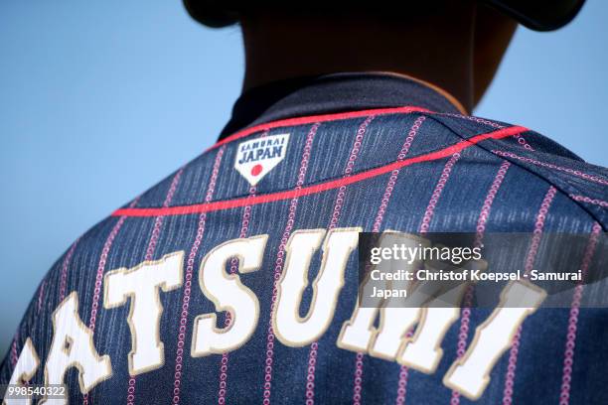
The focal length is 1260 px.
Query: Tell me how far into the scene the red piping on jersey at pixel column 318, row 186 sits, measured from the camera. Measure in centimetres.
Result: 72.9
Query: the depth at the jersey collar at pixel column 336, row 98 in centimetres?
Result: 75.6
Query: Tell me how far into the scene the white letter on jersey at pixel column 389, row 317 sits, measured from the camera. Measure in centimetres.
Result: 67.4
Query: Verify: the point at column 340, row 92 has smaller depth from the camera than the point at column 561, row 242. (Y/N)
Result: N.
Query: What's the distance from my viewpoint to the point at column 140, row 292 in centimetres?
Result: 76.8
